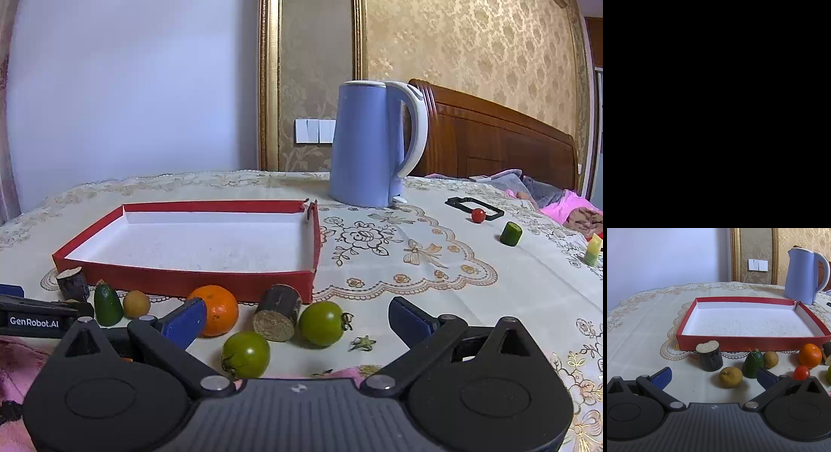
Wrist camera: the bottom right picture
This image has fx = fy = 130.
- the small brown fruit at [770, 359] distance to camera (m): 0.17
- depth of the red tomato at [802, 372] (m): 0.15
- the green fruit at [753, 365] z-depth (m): 0.16
